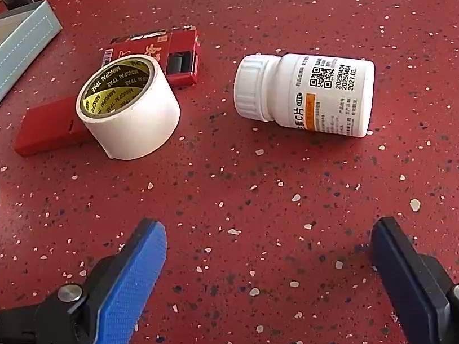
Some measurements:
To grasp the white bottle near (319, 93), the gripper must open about 0.031 m.
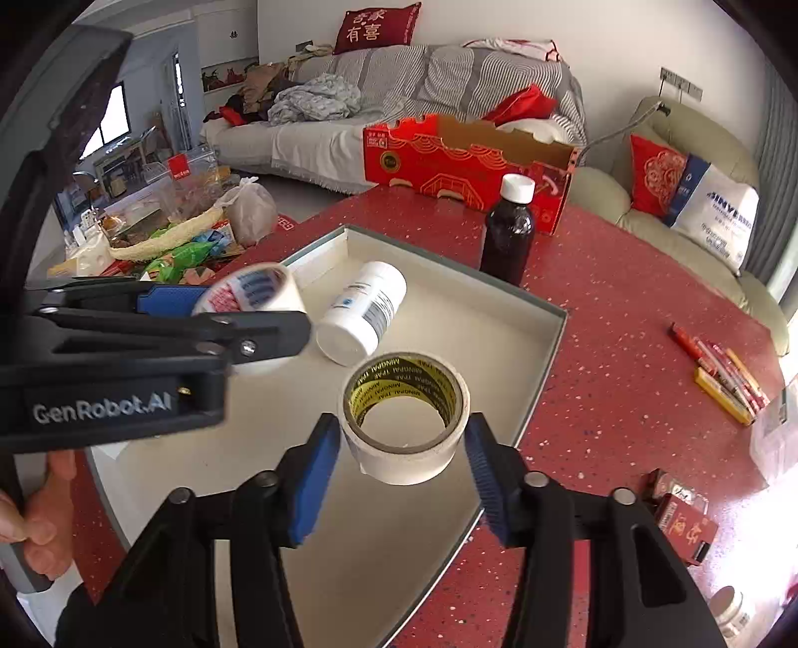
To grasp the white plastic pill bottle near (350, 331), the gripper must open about 0.035 m.
